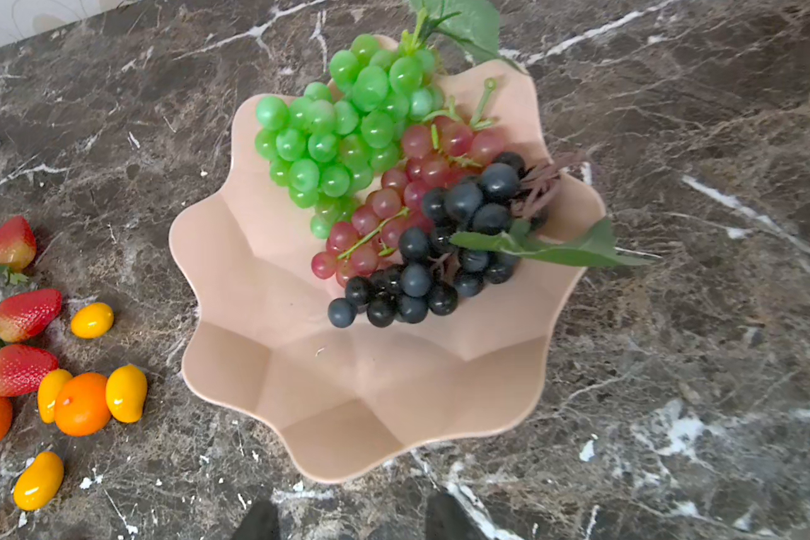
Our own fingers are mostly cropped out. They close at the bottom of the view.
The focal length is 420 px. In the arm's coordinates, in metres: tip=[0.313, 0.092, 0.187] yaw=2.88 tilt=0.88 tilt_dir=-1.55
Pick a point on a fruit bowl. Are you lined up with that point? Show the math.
Fruit bowl: at (338, 401)
Going straight down, the gripper lands at: (443, 477)
Offset right in the image: about -0.055 m
Offset up in the image: about 0.040 m
Image right, in the arm's axes = (cos(yaw), sin(yaw)) = (cos(2.88), sin(2.88)) = (-0.966, 0.259)
Image up, in the arm's axes = (-sin(yaw), cos(yaw)) = (-0.259, -0.966)
Move = offset right * image right + offset up * image up = -0.055 * (-0.966, 0.259) + 0.040 * (-0.259, -0.966) = (0.043, -0.053) m
New position = tip + move = (0.313, 0.092) + (0.043, -0.053) = (0.356, 0.039) m
Distance to move = sqrt(0.043^2 + (-0.053)^2) = 0.068 m
Lined up (within 0.02 m)? 0.068 >= 0.02, so no
